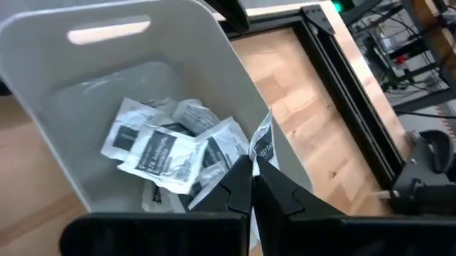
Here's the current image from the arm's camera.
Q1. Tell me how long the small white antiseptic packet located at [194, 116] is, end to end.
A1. About 37mm

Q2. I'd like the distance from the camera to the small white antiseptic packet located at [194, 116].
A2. About 204mm

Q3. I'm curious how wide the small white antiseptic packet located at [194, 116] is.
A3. About 24mm

